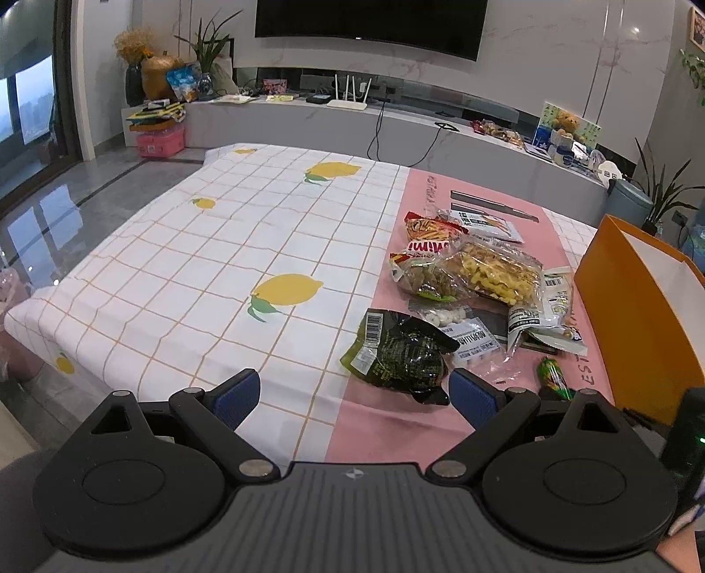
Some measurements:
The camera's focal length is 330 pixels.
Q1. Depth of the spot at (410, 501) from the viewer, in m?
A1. 0.052 meters.

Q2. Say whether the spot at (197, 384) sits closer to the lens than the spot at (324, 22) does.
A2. Yes.

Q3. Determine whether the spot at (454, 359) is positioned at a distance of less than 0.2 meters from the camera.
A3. No.

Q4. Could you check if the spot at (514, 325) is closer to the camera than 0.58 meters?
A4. Yes.

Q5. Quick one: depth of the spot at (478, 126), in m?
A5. 1.528 meters.

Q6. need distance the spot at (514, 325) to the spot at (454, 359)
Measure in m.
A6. 0.072 meters.

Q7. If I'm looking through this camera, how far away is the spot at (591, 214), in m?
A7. 1.420 meters.

